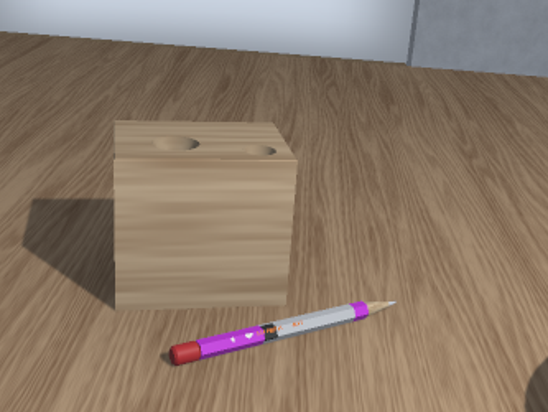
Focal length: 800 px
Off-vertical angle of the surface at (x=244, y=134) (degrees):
90°
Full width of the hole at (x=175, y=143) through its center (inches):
0.9 inches
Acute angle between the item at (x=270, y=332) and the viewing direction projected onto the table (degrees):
59°
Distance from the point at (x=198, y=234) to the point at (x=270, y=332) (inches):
2.2 inches
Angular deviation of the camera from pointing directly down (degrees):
68°
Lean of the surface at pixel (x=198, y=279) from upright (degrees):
0°
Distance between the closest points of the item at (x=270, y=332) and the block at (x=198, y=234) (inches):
0.8 inches
